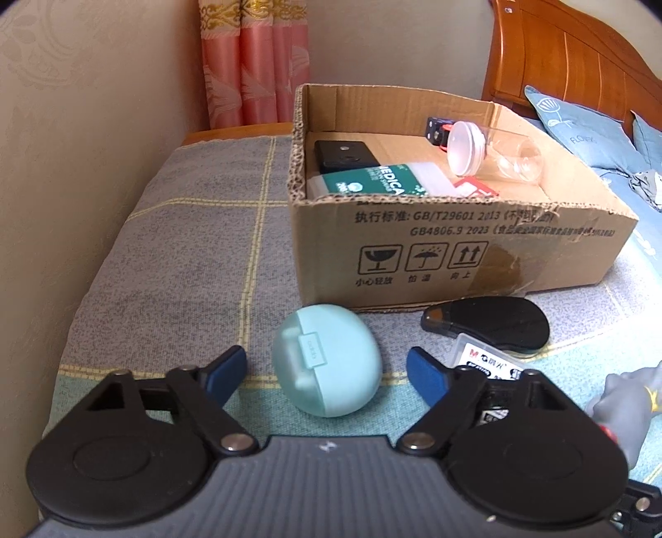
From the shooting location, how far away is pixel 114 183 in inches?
9.84

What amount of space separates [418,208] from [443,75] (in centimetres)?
123.9

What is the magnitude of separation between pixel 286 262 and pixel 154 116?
307mm

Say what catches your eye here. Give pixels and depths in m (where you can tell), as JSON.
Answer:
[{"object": "open cardboard box", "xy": [454, 256], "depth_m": 0.148}, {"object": "clear jar", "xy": [492, 152]}, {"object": "mint-green oval case", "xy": [327, 360], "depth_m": 0.135}, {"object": "green-white pack", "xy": [368, 186], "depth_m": 0.166}]

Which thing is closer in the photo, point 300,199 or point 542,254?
point 300,199

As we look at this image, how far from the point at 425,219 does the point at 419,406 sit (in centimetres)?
9.1

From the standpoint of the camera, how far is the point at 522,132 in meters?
0.269

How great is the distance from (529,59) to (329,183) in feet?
4.050

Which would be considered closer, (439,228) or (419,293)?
(439,228)

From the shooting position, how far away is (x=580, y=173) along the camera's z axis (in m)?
0.195

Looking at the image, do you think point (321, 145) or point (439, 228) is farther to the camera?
point (321, 145)

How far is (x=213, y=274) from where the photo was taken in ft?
0.640

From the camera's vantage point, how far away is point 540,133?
9.44 inches

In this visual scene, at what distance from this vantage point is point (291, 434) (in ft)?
0.437

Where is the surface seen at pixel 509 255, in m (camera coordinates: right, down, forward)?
(0.103, -0.012, 0.151)

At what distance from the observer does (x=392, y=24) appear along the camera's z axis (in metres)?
0.829

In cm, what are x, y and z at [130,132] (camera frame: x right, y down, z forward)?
(-22.3, -16.5, 26.8)

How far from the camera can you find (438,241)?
0.139m
